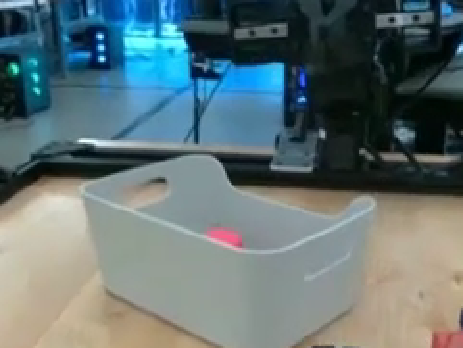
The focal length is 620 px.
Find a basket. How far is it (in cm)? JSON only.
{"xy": [254, 295], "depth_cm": 39.0}
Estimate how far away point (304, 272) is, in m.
0.40
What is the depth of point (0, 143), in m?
4.19
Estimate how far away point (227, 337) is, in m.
0.42
